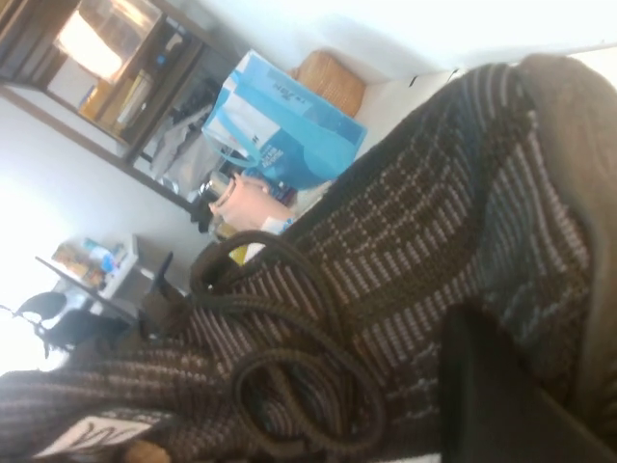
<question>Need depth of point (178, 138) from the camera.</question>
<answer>The distance from the camera to point (178, 138) comes out to 164.0 centimeters.</answer>
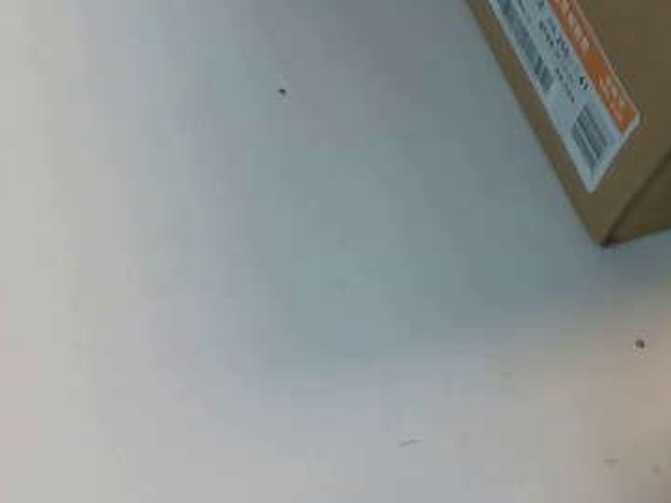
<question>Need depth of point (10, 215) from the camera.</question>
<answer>The distance from the camera to point (10, 215) comes out to 39.5 centimeters.</answer>
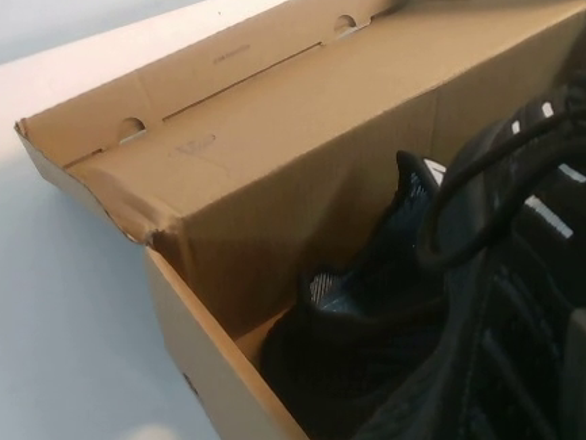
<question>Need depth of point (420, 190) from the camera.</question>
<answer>The distance from the camera to point (420, 190) comes out to 43.4 centimeters.</answer>
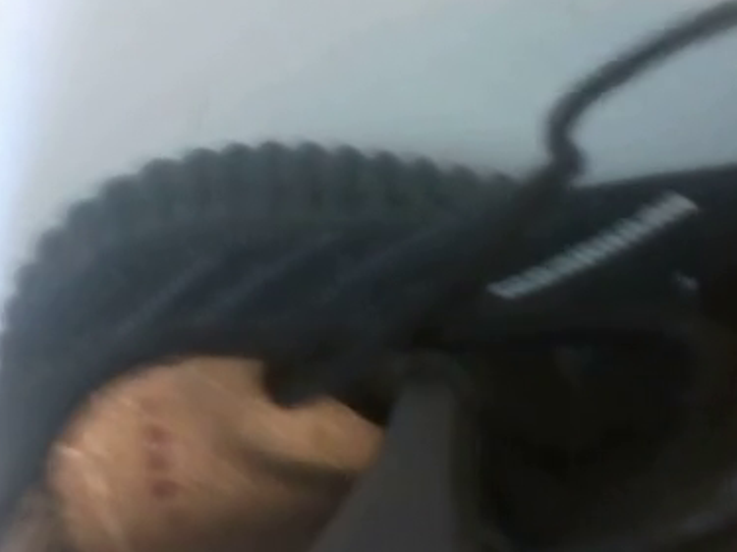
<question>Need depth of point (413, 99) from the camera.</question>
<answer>The distance from the camera to point (413, 99) comes out to 19.6 centimeters.</answer>
